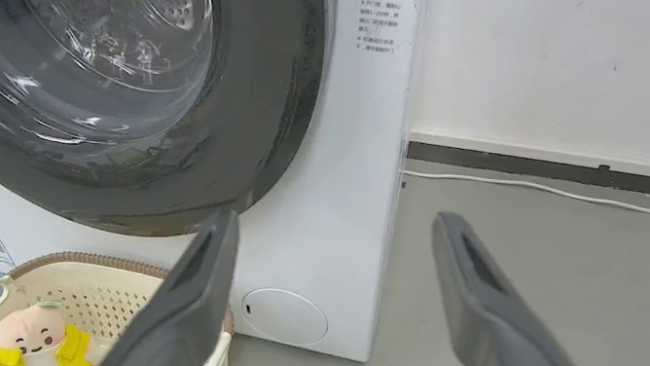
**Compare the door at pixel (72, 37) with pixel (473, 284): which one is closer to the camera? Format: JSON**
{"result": "pixel (473, 284)"}

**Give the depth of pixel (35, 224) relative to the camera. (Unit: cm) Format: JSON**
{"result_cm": 60.8}

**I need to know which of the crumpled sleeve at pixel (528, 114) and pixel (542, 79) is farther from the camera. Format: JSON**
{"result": null}

